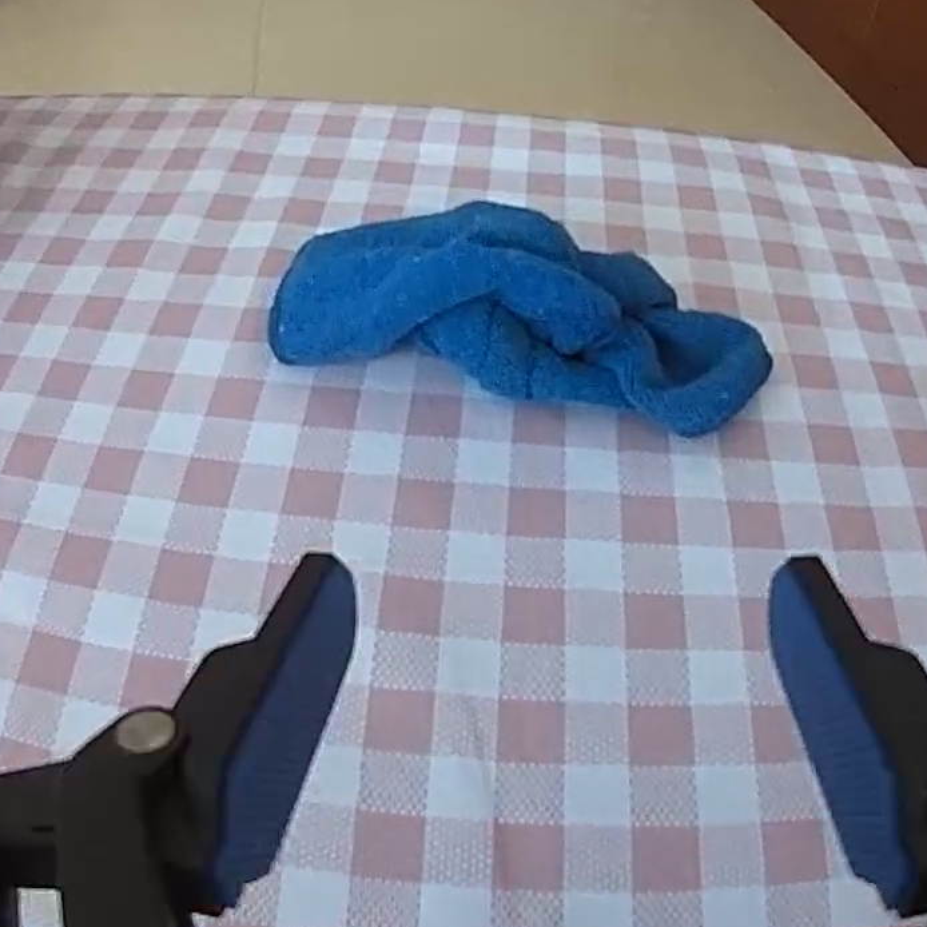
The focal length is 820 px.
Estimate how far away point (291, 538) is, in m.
0.19
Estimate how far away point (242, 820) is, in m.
0.07
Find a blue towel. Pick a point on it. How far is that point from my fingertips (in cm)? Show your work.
Where the fingertips would meet: pixel (551, 573), depth ≈ 13.1 cm
Blue towel: pixel (492, 286), depth ≈ 20.0 cm
Forward = object depth - fingertip depth = 20.0 - 13.1 = 6.9 cm
Right of the fingertips ≈ -1.5 cm
Down from the fingertips ≈ -5.3 cm
Distance = √(forward² + right² + down²) = √(6.9² + (-1.5)² + (-5.3)²) = 8.8 cm
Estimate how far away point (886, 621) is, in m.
0.19
